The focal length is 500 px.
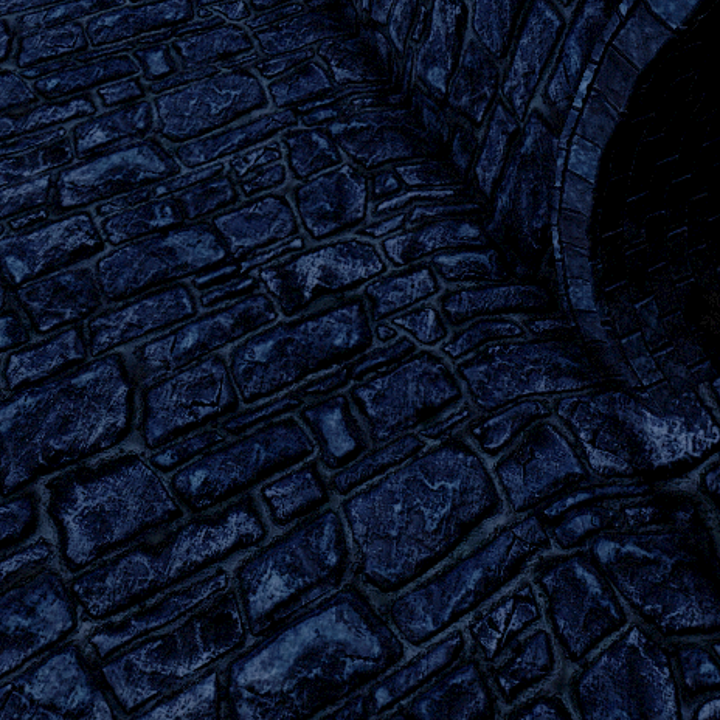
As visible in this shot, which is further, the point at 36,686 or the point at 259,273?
the point at 259,273

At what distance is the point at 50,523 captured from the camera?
2.80 meters

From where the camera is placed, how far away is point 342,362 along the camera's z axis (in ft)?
10.7

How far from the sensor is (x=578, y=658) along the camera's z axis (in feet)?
9.17

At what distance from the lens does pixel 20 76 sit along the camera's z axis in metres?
3.88

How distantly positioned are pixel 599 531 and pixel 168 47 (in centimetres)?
495

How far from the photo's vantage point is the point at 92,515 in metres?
2.83

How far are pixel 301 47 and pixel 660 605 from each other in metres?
4.85

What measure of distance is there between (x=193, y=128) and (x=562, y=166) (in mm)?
2805

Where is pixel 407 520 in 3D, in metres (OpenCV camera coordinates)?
(0.27, 0.91, 2.96)

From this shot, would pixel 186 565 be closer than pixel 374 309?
Yes

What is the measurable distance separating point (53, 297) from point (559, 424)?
341 centimetres

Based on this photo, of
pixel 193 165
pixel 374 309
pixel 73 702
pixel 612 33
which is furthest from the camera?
pixel 193 165

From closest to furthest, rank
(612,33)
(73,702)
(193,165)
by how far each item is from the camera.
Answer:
(612,33)
(73,702)
(193,165)

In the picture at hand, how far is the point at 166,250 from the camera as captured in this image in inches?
135

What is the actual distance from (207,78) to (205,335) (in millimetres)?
2377

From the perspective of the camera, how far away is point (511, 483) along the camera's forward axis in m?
3.08

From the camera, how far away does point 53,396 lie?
3035 millimetres

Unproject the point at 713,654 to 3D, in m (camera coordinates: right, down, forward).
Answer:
(1.88, 1.56, 2.85)

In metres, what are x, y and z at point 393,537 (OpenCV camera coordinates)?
(0.19, 1.00, 2.92)

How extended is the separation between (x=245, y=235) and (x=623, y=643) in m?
3.36

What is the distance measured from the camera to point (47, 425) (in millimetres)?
2975

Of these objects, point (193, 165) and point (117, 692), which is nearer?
point (117, 692)
